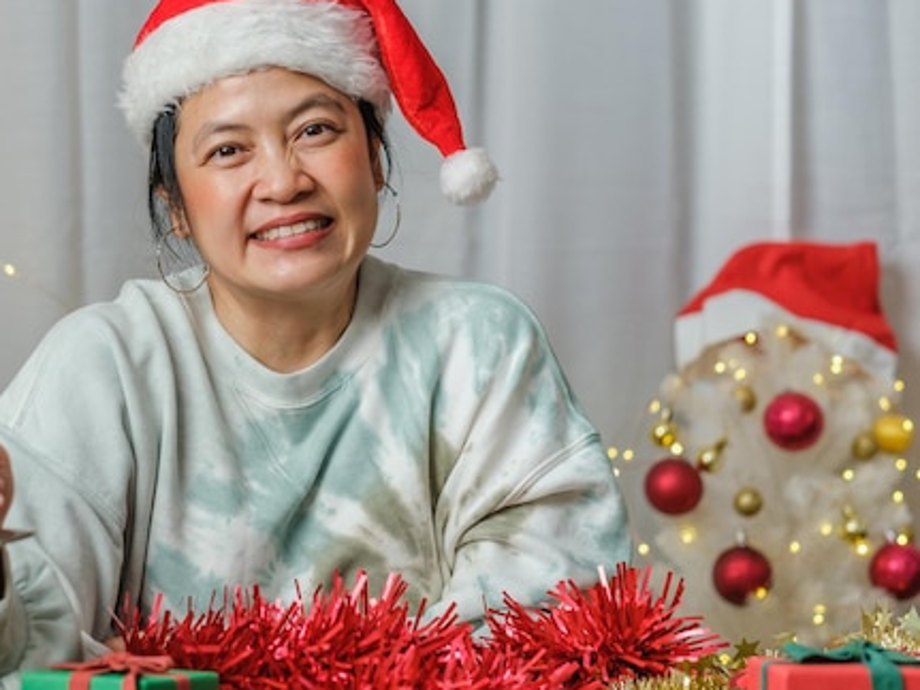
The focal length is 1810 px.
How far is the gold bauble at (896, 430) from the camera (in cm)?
247.5
